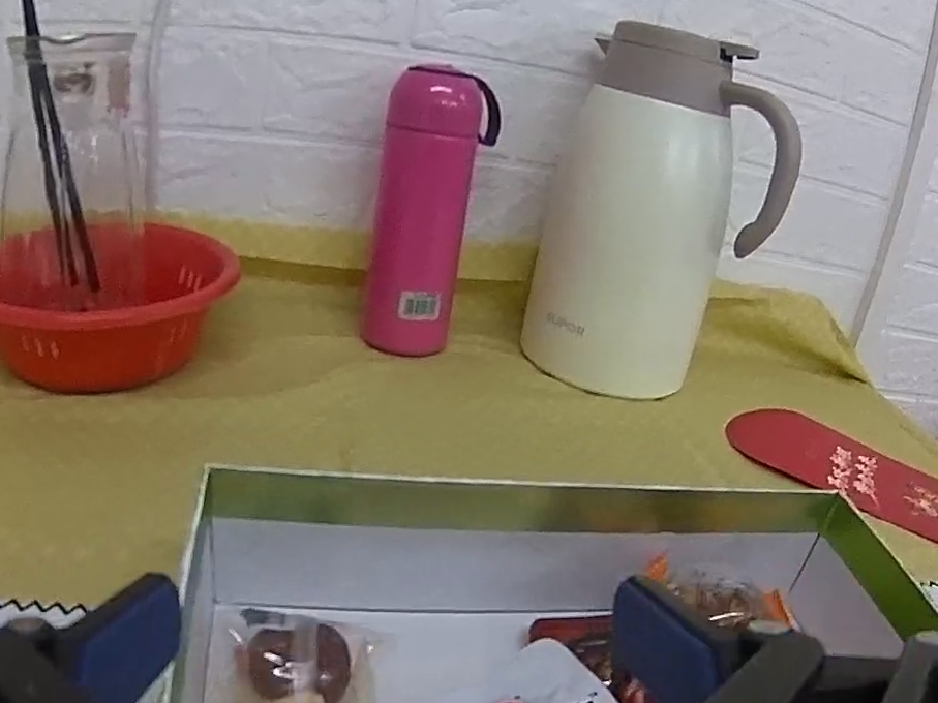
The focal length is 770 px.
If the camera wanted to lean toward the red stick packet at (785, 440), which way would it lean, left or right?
Right.
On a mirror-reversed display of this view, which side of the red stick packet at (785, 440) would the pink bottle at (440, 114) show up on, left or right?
Right.
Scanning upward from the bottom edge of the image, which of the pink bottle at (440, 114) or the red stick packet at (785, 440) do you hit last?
The pink bottle.
